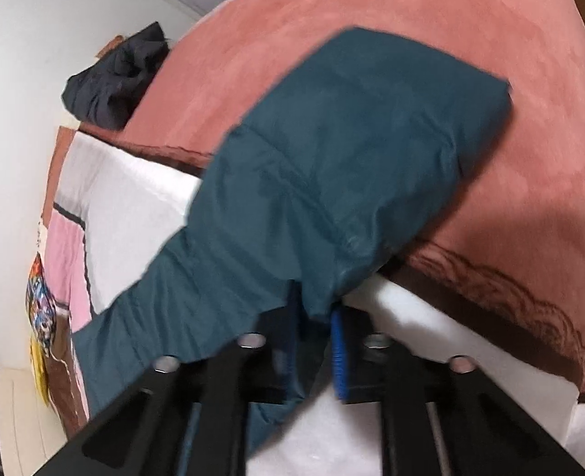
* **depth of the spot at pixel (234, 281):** 0.145 m.
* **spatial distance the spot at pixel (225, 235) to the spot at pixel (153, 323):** 0.098 m.
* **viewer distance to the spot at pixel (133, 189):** 0.363 m.
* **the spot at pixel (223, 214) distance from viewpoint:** 0.154 m.
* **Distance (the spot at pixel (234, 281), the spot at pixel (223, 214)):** 0.039 m.
